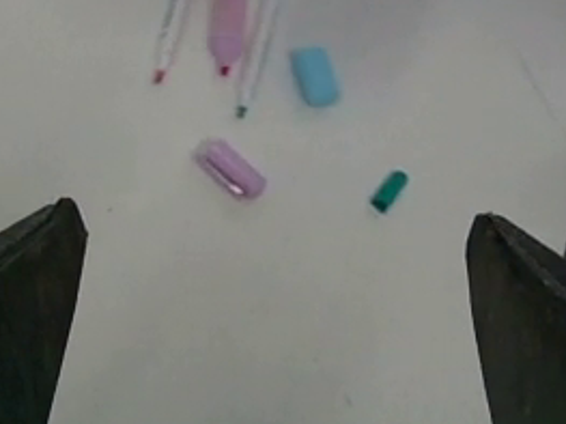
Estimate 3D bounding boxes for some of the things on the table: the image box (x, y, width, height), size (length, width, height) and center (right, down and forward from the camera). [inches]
1. purple eraser: [194, 138, 73, 62], [1.7, 0.6, 0.7], [-1.3, -0.9, 19.9] in
2. blue eraser: [288, 45, 52, 63], [1.7, 0.9, 0.6], [0.8, -3.4, 22.0] in

